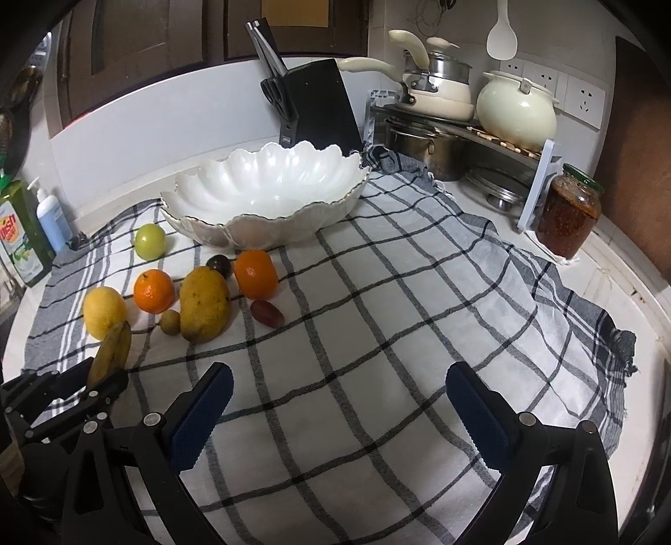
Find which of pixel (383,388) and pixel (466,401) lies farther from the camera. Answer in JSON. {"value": "pixel (383,388)"}
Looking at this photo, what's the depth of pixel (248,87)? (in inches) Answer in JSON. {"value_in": 15.1}
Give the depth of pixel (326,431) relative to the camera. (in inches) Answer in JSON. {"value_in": 6.2}
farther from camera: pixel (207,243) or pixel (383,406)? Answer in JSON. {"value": "pixel (207,243)"}
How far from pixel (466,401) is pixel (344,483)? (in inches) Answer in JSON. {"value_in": 4.2}
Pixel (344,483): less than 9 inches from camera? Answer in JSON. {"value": true}
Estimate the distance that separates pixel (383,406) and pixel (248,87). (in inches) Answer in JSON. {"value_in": 22.7}
